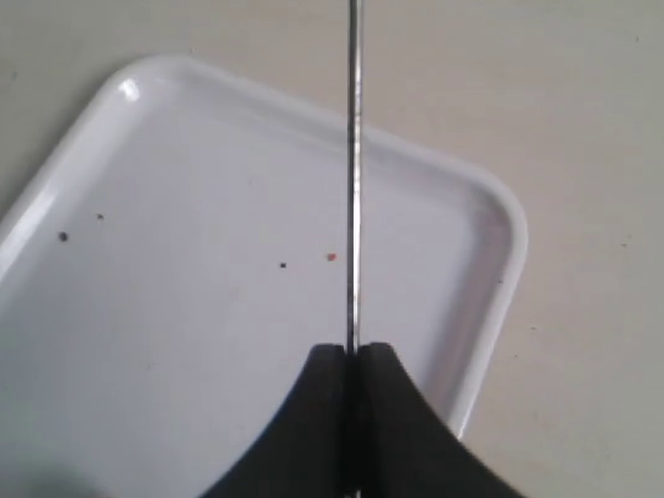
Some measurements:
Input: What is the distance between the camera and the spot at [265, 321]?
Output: 9.2 in
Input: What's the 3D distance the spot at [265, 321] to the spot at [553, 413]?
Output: 4.3 in
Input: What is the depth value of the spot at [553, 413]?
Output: 8.6 in
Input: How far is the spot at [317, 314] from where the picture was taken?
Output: 9.2 in
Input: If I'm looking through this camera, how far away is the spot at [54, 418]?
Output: 8.8 in
